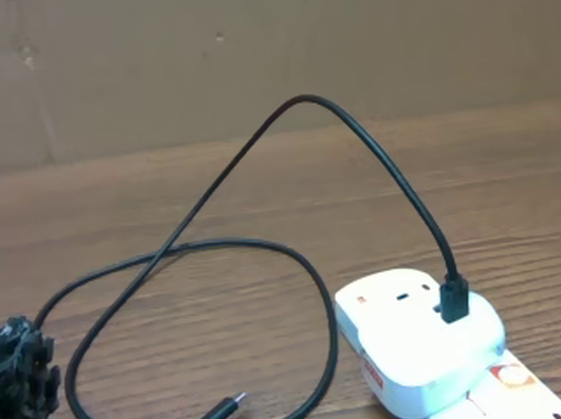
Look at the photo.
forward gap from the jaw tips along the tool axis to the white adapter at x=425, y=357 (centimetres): 12.9
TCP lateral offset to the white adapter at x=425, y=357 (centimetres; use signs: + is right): 4.0
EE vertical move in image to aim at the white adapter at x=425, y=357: down
